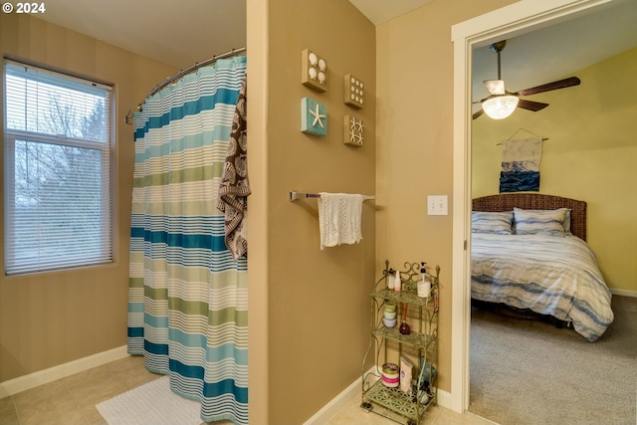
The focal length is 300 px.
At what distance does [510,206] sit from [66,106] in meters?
5.42

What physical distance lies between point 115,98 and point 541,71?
4.57 metres

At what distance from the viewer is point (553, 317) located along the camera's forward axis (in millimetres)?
2805

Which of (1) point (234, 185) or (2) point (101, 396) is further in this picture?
(2) point (101, 396)

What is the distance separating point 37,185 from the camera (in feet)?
6.55

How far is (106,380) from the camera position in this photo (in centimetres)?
204

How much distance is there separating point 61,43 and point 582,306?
4389 mm

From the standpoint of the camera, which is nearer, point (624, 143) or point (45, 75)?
point (45, 75)

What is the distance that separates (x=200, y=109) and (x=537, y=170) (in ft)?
15.5

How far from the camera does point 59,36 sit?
2.05m

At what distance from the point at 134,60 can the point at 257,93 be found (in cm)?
172

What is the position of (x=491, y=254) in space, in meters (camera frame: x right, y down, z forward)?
(1.74, 0.42, 3.07)

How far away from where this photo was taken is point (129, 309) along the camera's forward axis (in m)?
2.28

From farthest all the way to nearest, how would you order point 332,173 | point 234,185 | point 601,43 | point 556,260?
1. point 601,43
2. point 556,260
3. point 332,173
4. point 234,185

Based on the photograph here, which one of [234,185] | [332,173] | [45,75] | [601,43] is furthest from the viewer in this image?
[601,43]

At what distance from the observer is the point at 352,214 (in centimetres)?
166

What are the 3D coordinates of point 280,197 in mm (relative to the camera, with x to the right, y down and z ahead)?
(-175, -68, 1389)

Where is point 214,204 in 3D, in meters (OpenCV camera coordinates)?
(-0.56, -0.04, 1.64)

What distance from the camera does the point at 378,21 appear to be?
197 cm

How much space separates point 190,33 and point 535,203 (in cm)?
483

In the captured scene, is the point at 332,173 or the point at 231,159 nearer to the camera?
the point at 231,159

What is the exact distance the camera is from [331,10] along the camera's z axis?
65.4 inches

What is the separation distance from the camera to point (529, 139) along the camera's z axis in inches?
175
